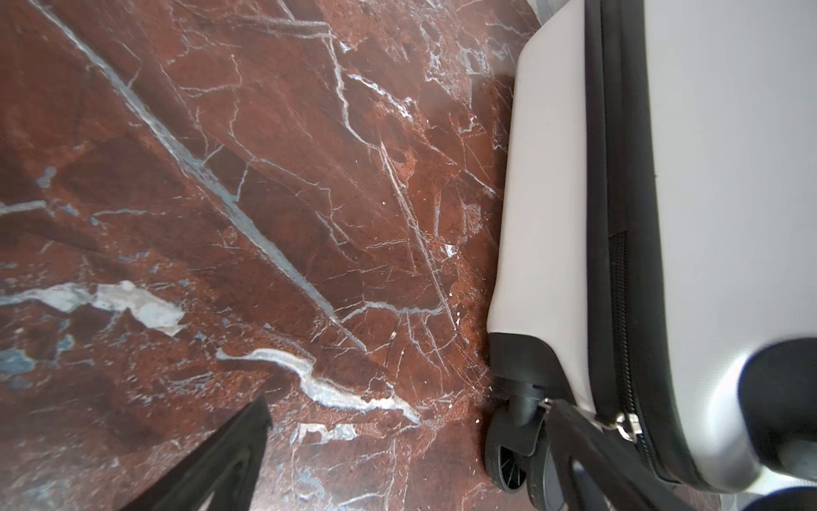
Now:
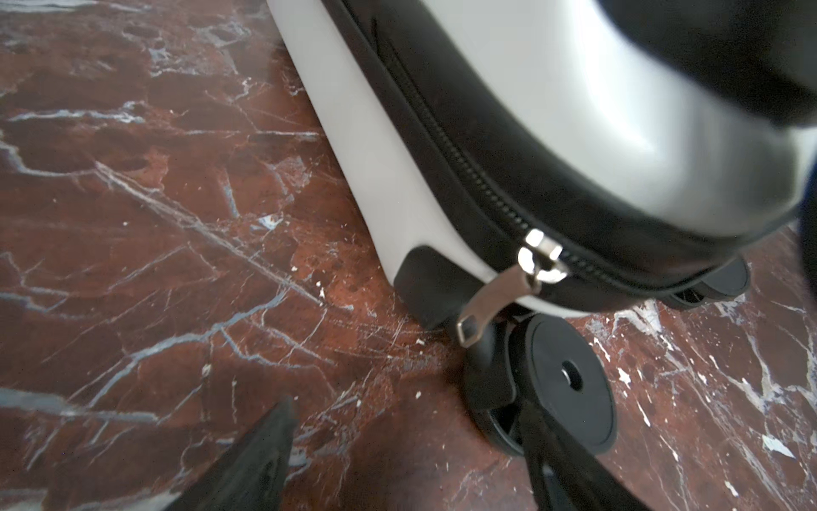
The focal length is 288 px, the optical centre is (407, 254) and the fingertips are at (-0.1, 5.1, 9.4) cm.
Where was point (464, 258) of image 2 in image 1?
[578, 382]
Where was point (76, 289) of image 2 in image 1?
[352, 238]
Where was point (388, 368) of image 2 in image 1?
[470, 394]
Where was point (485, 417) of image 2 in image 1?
[495, 449]
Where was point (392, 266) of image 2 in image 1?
[498, 326]
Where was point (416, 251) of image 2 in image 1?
[538, 342]
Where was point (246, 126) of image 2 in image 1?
[461, 161]
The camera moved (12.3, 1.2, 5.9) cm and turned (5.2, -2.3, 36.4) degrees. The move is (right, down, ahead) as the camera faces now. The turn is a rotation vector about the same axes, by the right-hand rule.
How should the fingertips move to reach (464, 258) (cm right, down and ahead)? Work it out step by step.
Match in image 1: (578, 382)
Lens distortion: small
Corrected for the turn = (578, 382) rotated by (-5.2, 2.3, -36.4) degrees = (652, 277)
Shift in x = 652 - 464 = 188 px
Pixels from centre = 652 - 407 = 245 px
Depth = (focal length * move right - pixels from centre * move ahead) / shift = (288 * 12.3 - 245 * 5.9) / 188 = (3542.4 - 1445.5) / 188 = 2096.9 / 188 = 11.2 cm
Right of the camera = (x - centre x) * depth / focal length = (464 - 407) * 11.2 / 288 = 2.2 cm
Down from the camera = (y - centre y) * depth / focal length = (258 - 254) * 11.2 / 288 = 0.2 cm
From the fingertips = (right, down, depth) - fingertips = (2.2, 0.2, 11.2) - (-0.1, 5.1, 9.4) = (2.3, -4.9, 1.8) cm
Between the fingers? no
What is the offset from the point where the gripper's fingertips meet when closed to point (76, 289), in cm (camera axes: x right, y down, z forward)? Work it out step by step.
Match in image 1: (352, 238)
Lens distortion: small
Corrected for the turn = (352, 238) rotated by (-5.2, 2.3, -36.4) degrees = (372, 295)
Shift in x = 372 - 76 = 296 px
Pixels from centre = 372 - 407 = -35 px
Depth = (focal length * move right - pixels from centre * move ahead) / shift = (288 * 12.3 - (-35) * 5.9) / 296 = (3542.4 - (-206.5)) / 296 = 3748.9 / 296 = 12.7 cm
Right of the camera: about -14.7 cm
Down from the camera: about 1.4 cm
From the fingertips = (right, down, depth) - fingertips = (-14.7, 1.4, 12.7) - (-0.1, 5.1, 9.4) = (-14.6, -3.7, 3.3) cm
Between the fingers? no
